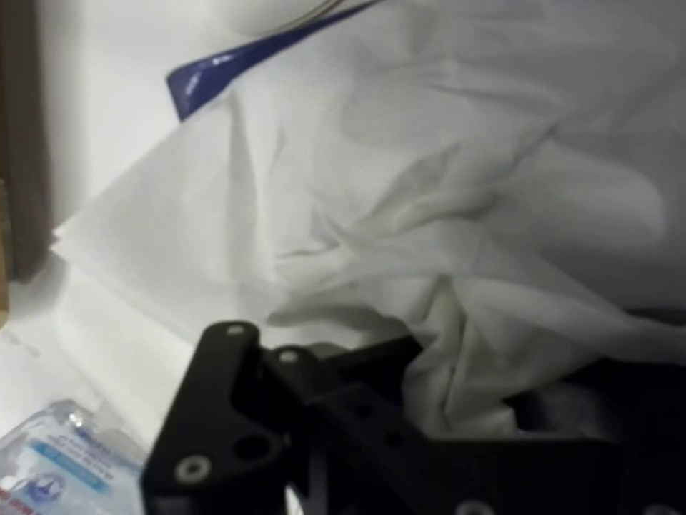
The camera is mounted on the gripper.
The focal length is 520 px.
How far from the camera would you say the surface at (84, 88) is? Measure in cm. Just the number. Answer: 20.2
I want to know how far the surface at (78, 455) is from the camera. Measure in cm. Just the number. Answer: 23.6
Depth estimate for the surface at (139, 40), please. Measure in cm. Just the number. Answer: 19.0
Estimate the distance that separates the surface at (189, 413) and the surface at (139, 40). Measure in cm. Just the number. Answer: 15.0
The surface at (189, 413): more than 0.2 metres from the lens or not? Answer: No.
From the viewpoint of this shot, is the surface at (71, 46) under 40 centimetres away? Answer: Yes.
